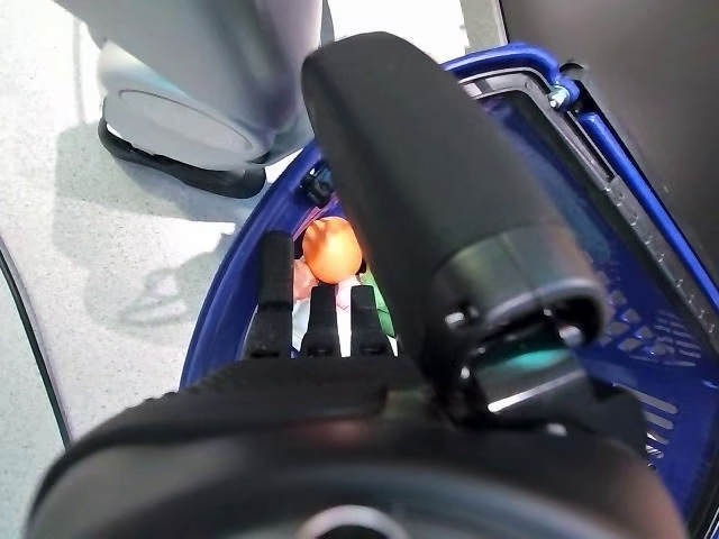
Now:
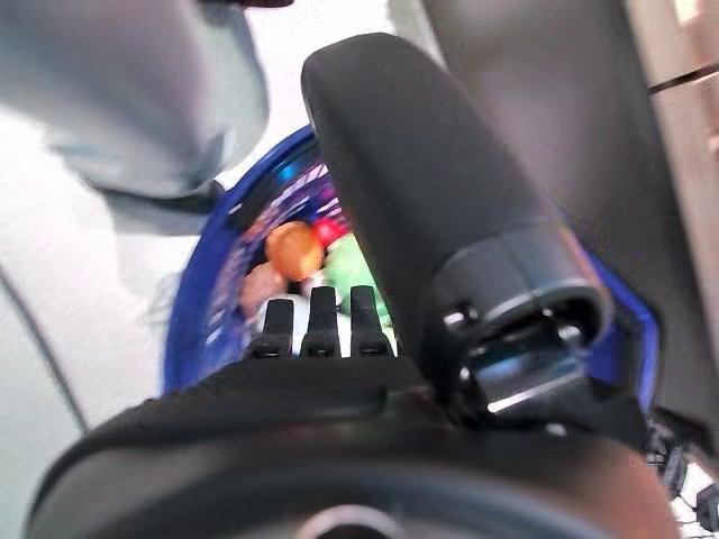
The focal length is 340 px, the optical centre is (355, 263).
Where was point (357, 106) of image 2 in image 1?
on the gripper
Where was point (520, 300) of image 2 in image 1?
on the gripper
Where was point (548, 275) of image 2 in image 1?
on the gripper
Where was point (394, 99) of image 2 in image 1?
moved
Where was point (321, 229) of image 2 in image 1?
hidden
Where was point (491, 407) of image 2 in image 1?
on the gripper
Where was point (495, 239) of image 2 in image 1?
on the gripper
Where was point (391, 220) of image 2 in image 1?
on the gripper
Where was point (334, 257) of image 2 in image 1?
hidden
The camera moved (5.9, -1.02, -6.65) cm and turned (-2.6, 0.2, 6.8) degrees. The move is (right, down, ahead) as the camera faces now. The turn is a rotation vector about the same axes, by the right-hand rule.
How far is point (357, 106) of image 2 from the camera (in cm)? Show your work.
In image 1: it moves with the camera, so can't triangulate
Estimated depth: about 7.7 cm
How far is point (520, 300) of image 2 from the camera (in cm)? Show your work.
In image 1: it moves with the camera, so can't triangulate
Estimated depth: about 5.2 cm
